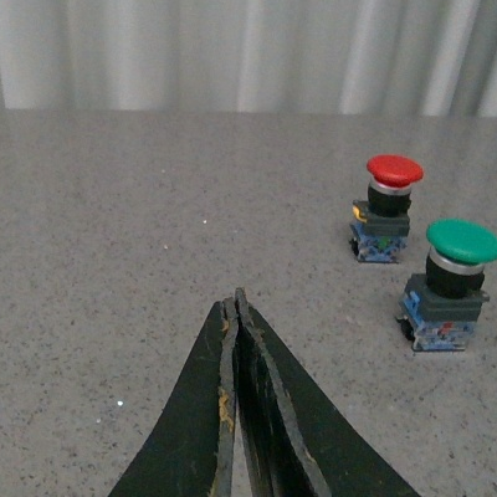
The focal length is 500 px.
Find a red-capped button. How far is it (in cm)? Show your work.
Position in the image: (393, 170)
Edges: (369, 170), (423, 170)
Span in the image = 423 − 369 = 54 px
Physical span ≈ 3.6 cm
Distance from the camera = focal length × physical span ÷ span in the image = 500 × 3.6 ÷ 54 = 33.3 cm
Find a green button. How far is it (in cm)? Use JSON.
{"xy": [467, 242], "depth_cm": 26.5}
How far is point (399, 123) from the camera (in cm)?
64.6
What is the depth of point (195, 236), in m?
0.40
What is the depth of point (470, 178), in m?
0.50
